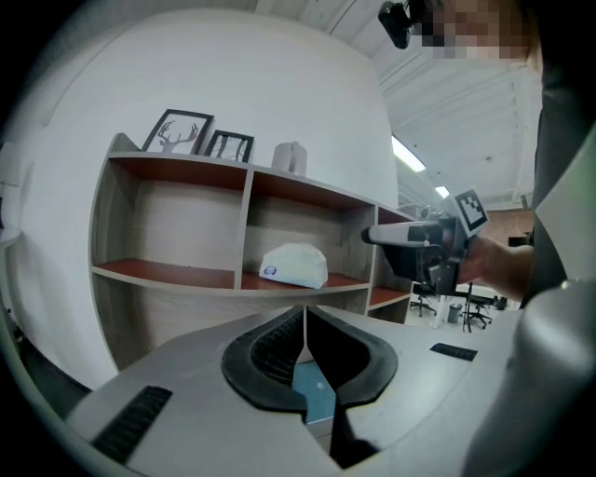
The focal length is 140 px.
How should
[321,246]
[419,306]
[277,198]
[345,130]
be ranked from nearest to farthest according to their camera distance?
[277,198]
[321,246]
[345,130]
[419,306]

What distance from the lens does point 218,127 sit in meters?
0.30

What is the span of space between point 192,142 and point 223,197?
0.17 metres

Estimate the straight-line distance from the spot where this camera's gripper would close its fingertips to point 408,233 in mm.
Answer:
157

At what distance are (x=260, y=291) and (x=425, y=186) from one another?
165.05 inches

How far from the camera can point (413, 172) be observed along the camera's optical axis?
7.659 feet

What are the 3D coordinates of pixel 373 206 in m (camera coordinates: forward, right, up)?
(0.340, 0.191, 0.083)

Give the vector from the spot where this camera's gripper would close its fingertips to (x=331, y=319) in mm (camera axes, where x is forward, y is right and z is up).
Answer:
(-24, 12, -1)

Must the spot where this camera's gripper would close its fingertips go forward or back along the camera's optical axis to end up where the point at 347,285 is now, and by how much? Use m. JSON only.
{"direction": "forward", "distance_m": 0.194}

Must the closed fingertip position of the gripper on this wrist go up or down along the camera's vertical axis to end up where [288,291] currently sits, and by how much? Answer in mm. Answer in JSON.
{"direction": "down", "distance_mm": 42}

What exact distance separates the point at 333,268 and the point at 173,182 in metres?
0.51

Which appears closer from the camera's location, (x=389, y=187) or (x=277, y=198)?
(x=277, y=198)

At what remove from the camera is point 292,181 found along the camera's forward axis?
255mm

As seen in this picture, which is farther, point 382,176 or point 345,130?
point 382,176

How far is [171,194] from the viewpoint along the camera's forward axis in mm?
265

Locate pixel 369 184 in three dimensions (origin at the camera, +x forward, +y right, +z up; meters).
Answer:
(0.505, 0.270, 0.210)

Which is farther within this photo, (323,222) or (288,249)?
(323,222)

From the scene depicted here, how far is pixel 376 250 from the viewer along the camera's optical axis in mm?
522

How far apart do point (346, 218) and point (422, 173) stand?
3.29 meters

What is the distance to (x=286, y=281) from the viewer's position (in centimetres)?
27.0

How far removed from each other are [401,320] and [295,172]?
2.051 ft

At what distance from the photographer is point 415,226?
15.8 cm

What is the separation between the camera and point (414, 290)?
84.14 inches

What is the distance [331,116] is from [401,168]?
2828mm

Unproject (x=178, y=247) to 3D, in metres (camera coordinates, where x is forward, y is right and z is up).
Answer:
(0.274, -0.292, -0.022)

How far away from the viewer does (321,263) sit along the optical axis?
29.2cm

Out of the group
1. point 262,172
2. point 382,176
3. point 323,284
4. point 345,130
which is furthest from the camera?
point 382,176
